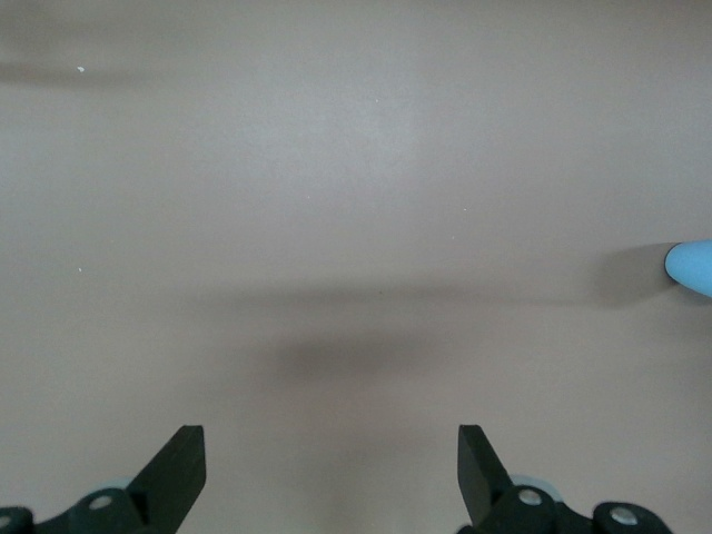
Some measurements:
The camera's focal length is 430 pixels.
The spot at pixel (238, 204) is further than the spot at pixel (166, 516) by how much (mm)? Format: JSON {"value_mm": 418}
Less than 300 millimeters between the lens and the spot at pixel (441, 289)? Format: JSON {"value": false}
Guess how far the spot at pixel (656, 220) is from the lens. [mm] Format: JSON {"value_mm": 567}
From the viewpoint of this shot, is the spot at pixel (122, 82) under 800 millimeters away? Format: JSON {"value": true}
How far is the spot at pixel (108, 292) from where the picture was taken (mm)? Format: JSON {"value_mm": 563}
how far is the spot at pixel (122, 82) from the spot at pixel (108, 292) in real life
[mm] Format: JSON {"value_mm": 263}
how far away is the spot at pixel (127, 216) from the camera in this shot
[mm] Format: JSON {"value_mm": 545}
